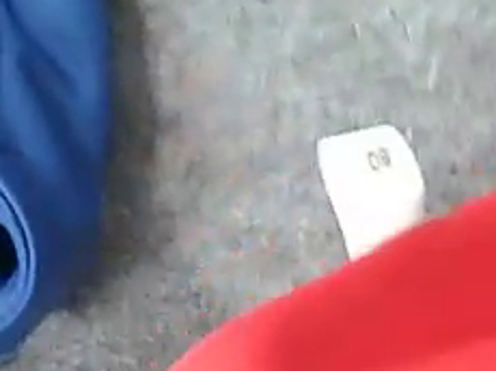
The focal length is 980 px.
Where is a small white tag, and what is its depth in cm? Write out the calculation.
Pixel: (367, 167)
Endpoints: (329, 201), (419, 170)
Size in the image = √((419 - 329)² + (201 - 170)²) = 95 px
Real size ≈ 2.0 cm
Depth = focal length · real size / size in the image = 980 · 2.0 / 95 = 20.6 cm
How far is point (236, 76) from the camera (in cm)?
22.1
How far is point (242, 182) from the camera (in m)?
0.219
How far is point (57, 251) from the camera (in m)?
0.183
